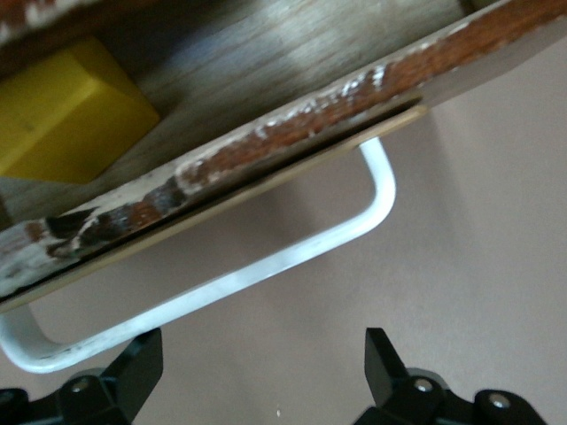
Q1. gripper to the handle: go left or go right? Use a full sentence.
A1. To reach the handle, the hand has to go left.

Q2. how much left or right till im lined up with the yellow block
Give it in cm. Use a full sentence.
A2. The horizontal offset in the image from the tool tip to the yellow block is 6.3 cm left.

